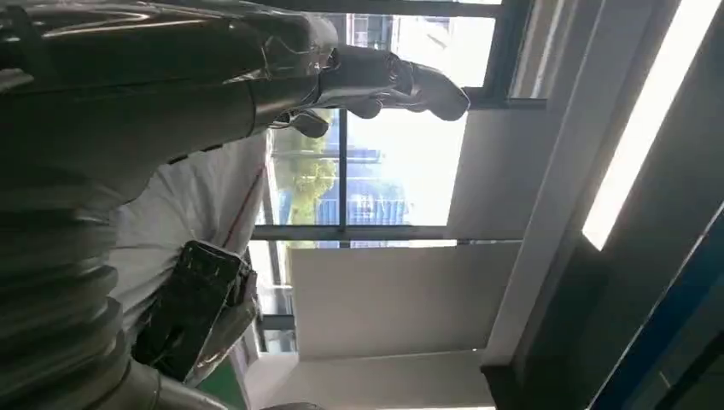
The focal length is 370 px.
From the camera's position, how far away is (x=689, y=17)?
1.456 metres

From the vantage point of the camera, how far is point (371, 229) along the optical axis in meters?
4.037

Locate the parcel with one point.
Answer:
(196,196)

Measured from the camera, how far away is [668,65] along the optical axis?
1.580 metres
